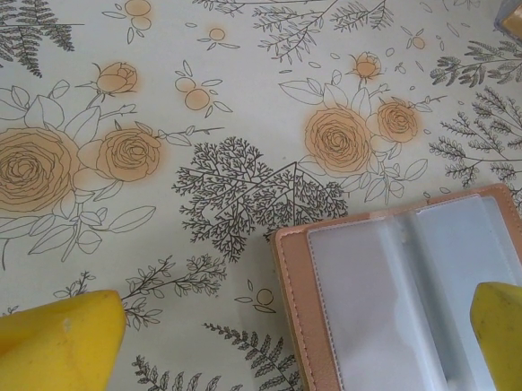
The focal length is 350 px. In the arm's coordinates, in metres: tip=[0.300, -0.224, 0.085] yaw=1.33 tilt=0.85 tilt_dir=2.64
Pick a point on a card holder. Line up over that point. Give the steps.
Card holder: pixel (404, 301)
Where the gripper would land: (252, 305)
Offset right in the image ~ 0.073 m
Offset up in the image ~ 0.001 m
Image right, in the arm's axes = (cos(yaw), sin(yaw)) = (cos(1.33), sin(1.33)) = (0.238, 0.971)
Image up, in the arm's axes = (-sin(yaw), cos(yaw)) = (-0.971, 0.238)
Move = offset right * image right + offset up * image up = 0.073 * (0.238, 0.971) + 0.001 * (-0.971, 0.238) = (0.016, 0.071) m
Target = tip + move = (0.300, -0.224) + (0.016, 0.071) = (0.316, -0.153) m
Distance to move = sqrt(0.016**2 + 0.071**2) = 0.073 m
Already lined up (within 0.02 m)? 0.073 >= 0.02, so no
